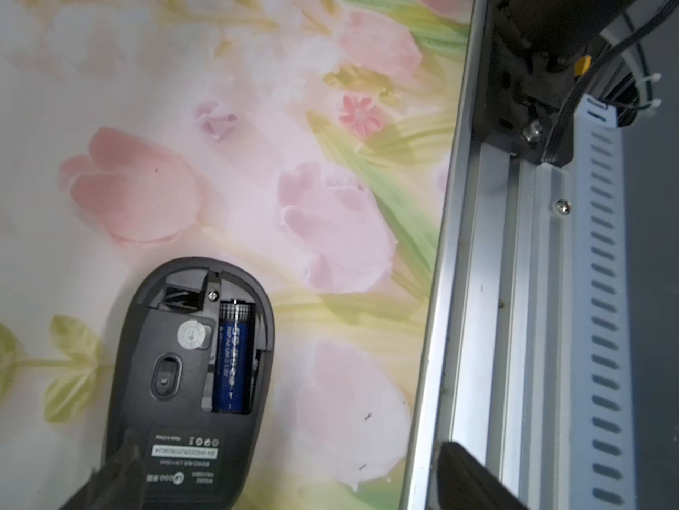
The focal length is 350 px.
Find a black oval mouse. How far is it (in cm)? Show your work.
Location: (186, 392)
Opposite edges: (112, 385), (263, 414)
Size in the image = √((263 − 112)² + (414 − 385)²) = 154 px
Actual size ≈ 5.7 cm
Distance = focal length × actual size ÷ size in the image = 350 × 5.7 ÷ 154 = 13.0 cm
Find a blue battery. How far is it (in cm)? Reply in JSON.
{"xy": [232, 359], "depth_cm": 14.1}
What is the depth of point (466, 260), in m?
0.21
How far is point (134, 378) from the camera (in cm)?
12.6
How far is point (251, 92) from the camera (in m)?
0.21
